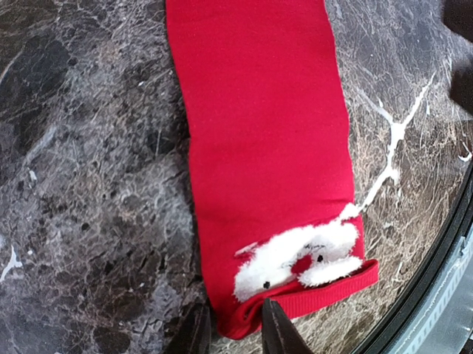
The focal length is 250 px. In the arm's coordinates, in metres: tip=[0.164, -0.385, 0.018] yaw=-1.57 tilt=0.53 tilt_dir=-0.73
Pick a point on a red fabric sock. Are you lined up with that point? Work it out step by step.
Red fabric sock: pixel (270, 162)
Where the gripper would land: (235, 309)
Error right in the image ≈ 0.016 m
Error up in the image ≈ 0.057 m
Image right, in the arm's axes = (cos(yaw), sin(yaw)) = (cos(-1.57), sin(-1.57)) = (0.001, -1.000)
Image up, in the arm's axes = (-sin(yaw), cos(yaw)) = (1.000, 0.001)
Move = error right × image right + error up × image up = 0.016 × (0.001, -1.000) + 0.057 × (1.000, 0.001) = (0.057, -0.016) m
Goal = tip + move = (0.164, -0.385) + (0.057, -0.016) = (0.221, -0.401) m
Length of the move = √(0.057² + (-0.016)²) = 0.059 m
Lined up (within 0.02 m)? 0.059 ≥ 0.02, so no
